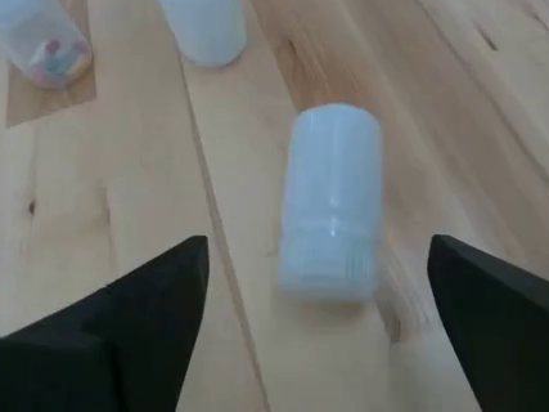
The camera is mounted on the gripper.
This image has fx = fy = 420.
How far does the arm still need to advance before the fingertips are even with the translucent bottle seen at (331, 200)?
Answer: 0.026 m.
